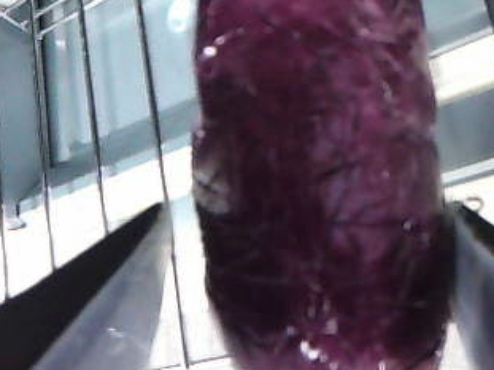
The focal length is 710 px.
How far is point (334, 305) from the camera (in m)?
0.10
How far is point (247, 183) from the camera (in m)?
0.11
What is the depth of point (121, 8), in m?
0.29
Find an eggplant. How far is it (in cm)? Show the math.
Location: (318, 100)
Edges: (196, 74), (426, 54)
Span in the image = √((426 − 196)² + (74 − 54)²) = 231 px
Physical span ≈ 3.8 cm
Depth = focal length × physical span ÷ span in the image = 710 × 3.8 ÷ 231 = 11.7 cm
